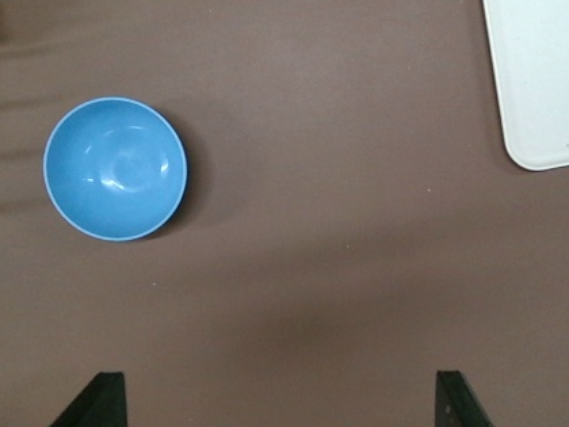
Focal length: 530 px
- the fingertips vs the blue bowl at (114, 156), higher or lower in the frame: Lower
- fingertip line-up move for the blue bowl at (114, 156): Left: 191 mm, then up: 58 mm
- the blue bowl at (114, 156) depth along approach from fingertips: 363 mm
